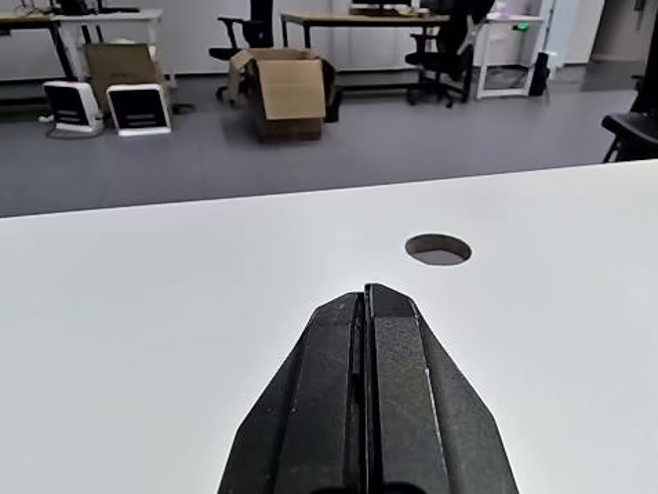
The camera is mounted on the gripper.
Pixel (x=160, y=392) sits 9 inches from the camera.
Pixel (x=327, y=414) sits 2 inches from the camera.
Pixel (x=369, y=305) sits 3 inches from the camera.
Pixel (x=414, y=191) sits 18 inches from the camera.
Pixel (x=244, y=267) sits 13 inches from the camera.
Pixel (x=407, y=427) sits 2 inches from the camera.
